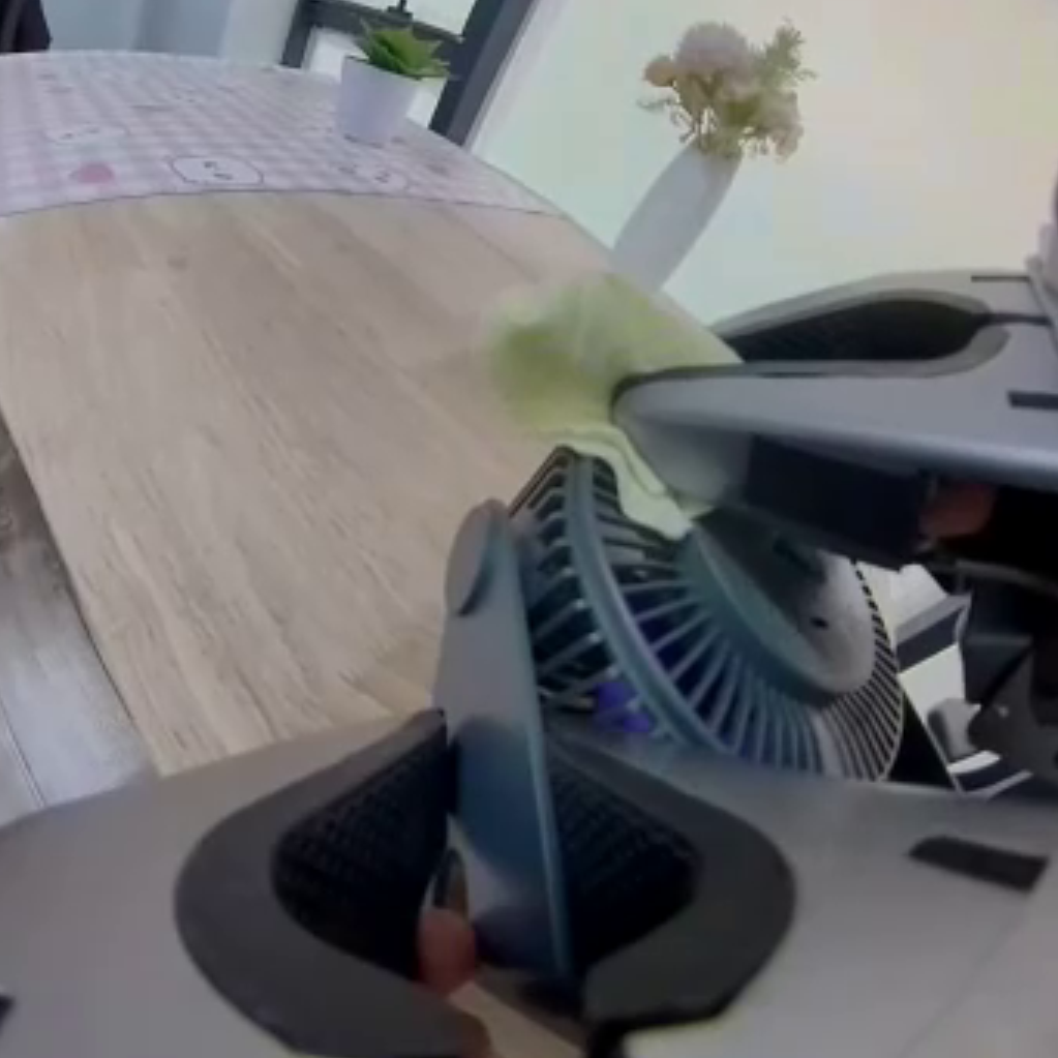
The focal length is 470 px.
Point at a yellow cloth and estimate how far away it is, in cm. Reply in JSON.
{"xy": [569, 342], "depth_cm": 11.2}
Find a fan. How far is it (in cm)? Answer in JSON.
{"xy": [739, 640], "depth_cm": 9.9}
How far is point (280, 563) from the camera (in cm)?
15.5
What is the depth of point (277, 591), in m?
0.148
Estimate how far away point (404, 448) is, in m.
0.214
